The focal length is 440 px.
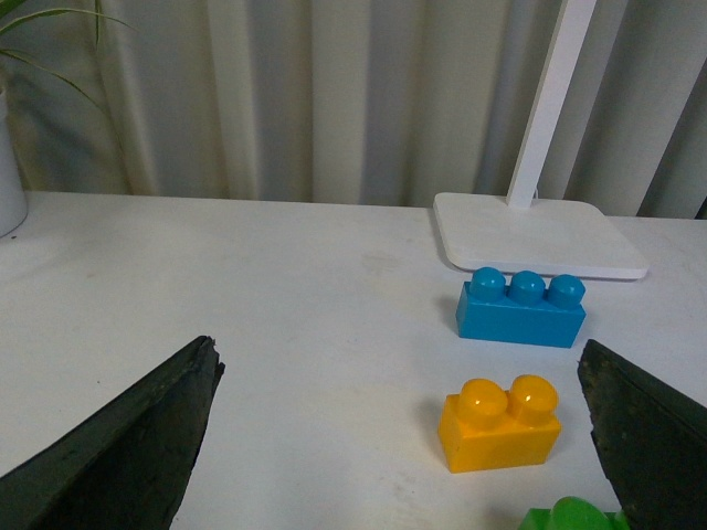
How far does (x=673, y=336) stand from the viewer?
39.4 cm

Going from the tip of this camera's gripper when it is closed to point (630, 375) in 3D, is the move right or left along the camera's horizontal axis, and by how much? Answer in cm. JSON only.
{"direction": "right", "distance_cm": 4.4}

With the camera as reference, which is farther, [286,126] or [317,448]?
[286,126]

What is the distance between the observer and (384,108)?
594 millimetres

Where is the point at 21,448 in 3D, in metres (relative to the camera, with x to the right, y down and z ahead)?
(-0.207, 0.111, 0.273)

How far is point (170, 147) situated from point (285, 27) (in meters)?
0.226

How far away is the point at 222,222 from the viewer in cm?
53.9

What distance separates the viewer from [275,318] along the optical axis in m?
0.390

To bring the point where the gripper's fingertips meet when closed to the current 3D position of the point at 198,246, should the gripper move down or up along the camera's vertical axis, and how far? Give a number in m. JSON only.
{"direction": "up", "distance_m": 0.046}

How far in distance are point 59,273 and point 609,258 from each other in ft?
1.864

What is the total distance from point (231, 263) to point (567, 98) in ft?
1.494

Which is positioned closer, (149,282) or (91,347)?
(91,347)

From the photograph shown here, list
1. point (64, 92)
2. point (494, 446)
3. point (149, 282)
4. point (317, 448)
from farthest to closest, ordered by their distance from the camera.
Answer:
point (64, 92) > point (149, 282) > point (317, 448) > point (494, 446)

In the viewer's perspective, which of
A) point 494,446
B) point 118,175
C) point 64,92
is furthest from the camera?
point 118,175

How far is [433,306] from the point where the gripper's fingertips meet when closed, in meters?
0.319

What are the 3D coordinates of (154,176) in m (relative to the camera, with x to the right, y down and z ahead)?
(-0.280, -0.134, 0.618)

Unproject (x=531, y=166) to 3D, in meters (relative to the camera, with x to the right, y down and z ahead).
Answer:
(0.214, -0.126, 0.525)

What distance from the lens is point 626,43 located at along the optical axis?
54.1 centimetres

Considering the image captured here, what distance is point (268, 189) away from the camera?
2.095 feet

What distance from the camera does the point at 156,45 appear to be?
0.543m

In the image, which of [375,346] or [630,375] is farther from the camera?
[375,346]

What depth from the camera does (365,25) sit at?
20.54 inches

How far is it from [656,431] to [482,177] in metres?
0.606

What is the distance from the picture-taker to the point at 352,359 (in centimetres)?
35.2

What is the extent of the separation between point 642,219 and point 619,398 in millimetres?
639

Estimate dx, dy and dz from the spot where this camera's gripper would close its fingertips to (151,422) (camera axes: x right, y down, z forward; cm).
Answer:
(-4.4, 0.7, -2.9)

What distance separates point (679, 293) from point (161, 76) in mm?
655
